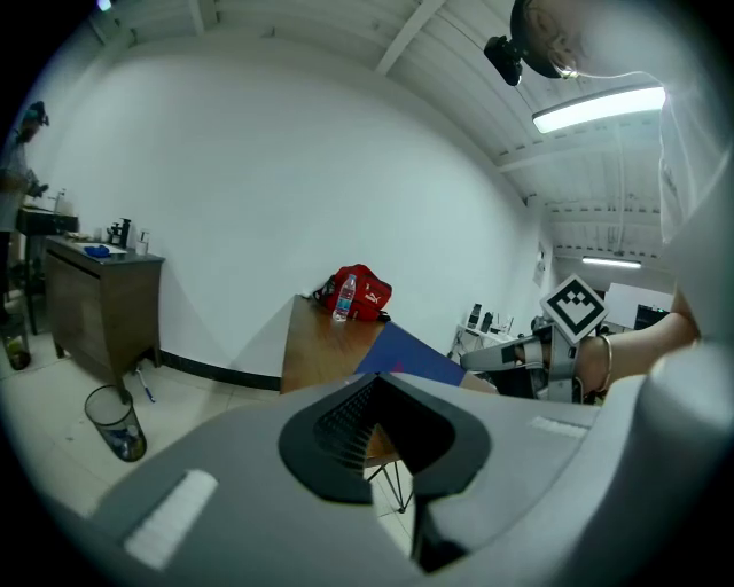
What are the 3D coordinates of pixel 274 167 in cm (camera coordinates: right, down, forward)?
(-55.1, -72.9, 80.7)

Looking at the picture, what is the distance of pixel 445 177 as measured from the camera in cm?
125.0

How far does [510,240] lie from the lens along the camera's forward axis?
5.818 feet

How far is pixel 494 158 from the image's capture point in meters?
1.484

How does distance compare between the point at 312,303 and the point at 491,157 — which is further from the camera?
the point at 491,157

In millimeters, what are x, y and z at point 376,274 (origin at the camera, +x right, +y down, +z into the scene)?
(51, -124, 1171)

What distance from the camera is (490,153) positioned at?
1.440m

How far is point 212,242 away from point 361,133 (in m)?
1.176

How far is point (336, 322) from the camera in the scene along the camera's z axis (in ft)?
2.434

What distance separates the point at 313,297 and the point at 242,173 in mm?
856

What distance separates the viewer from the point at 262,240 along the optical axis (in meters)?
0.870

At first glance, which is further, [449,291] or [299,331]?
[449,291]

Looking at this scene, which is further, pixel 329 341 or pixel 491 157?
pixel 491 157

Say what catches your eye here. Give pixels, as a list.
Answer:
- blue cover [407,359]

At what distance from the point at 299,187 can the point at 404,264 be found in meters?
0.856

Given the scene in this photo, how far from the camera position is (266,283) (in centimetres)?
92.3

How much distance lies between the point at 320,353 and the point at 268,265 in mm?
728

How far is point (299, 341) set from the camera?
0.470 m
